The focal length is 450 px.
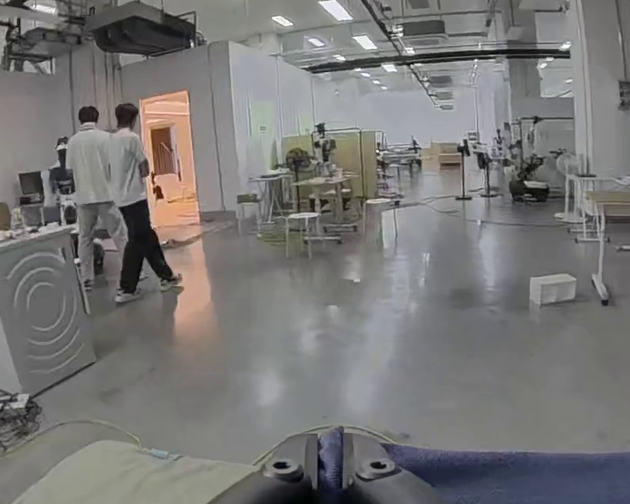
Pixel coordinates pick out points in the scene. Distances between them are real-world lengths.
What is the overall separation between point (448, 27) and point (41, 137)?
7.09 metres

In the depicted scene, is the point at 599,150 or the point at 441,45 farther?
the point at 441,45

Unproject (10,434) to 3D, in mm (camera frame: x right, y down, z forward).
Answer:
(-1455, 872, 1726)

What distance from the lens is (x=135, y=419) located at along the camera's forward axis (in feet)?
6.41

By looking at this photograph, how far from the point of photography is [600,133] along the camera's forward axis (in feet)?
15.18

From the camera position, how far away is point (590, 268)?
3459 mm

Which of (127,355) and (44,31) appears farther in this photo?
(44,31)

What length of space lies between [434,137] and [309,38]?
9.315 ft

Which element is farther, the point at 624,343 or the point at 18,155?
the point at 18,155

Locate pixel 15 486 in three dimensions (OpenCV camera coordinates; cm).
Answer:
(-118.9, 92.9, 137.3)

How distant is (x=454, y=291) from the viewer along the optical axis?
3.39 m

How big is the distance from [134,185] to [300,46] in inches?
199.06

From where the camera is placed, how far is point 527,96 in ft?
20.85

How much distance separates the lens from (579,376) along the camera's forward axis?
1909 mm

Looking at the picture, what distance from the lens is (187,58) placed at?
6755 millimetres

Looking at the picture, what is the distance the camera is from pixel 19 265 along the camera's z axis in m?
2.02

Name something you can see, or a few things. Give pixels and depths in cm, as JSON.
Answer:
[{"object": "washing machine", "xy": [28, 316], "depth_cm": 207.2}]

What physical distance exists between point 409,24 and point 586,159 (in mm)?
3855
